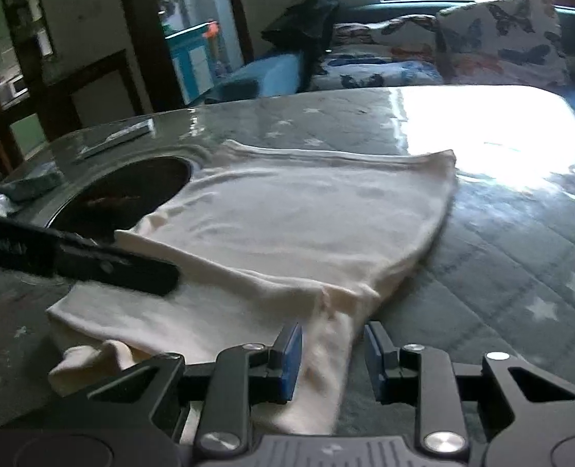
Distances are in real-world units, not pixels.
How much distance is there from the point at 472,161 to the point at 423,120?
12.5 centimetres

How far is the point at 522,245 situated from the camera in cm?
25.4

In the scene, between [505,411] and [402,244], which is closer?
[505,411]

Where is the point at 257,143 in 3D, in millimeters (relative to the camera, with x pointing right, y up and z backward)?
(-42, 120, -507)

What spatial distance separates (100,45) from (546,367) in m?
2.798

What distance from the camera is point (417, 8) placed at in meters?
1.557

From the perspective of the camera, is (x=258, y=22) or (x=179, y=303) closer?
(x=179, y=303)

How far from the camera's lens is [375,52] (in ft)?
5.236

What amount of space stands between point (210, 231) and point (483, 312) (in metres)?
0.245

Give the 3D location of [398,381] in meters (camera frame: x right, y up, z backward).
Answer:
(0.028, -0.038, -0.090)

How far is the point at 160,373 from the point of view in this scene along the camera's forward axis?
3.28 inches

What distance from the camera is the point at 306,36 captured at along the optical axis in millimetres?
1628

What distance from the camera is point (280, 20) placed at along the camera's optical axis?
169.1 centimetres

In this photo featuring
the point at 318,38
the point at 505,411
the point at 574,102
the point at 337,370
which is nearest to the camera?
the point at 505,411

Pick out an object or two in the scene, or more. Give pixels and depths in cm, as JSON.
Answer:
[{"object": "grey star-quilted table", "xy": [563, 273], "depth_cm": 22.2}, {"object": "sleeve", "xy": [327, 376], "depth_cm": 20.0}, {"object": "cream garment", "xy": [291, 232], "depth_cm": 32.6}]

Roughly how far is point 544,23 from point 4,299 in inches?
80.89

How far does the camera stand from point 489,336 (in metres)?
0.203

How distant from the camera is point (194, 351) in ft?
0.782
